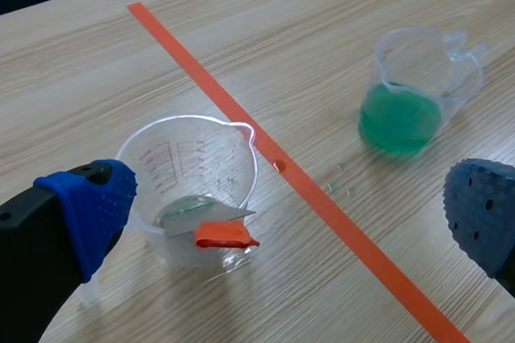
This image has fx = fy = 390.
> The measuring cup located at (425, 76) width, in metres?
Looks like 0.082 m.
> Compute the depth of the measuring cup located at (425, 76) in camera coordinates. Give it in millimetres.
Looks like 382 mm.
